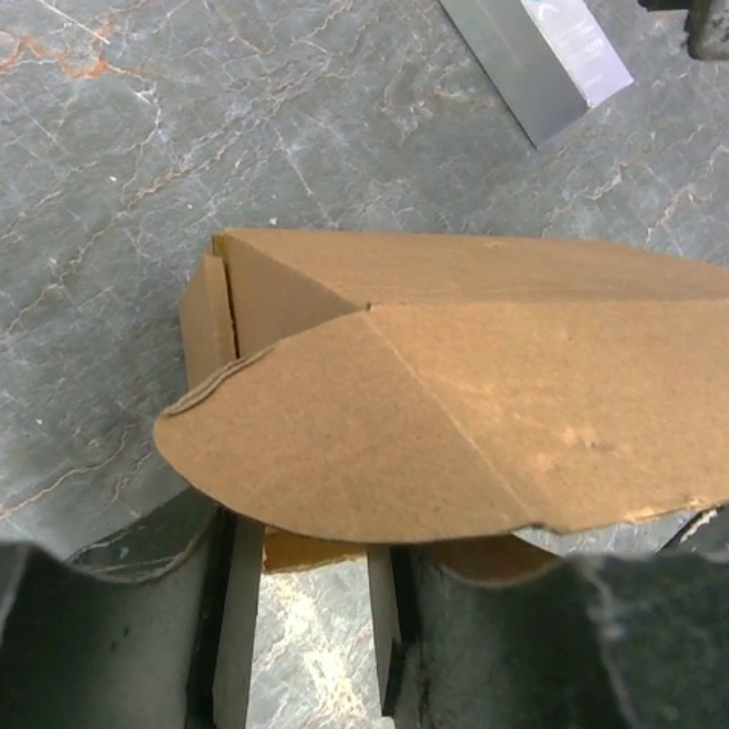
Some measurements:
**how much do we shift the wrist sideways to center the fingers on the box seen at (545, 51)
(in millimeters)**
Right 111 mm.

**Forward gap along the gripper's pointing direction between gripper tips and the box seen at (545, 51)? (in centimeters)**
Approx. 22 cm.

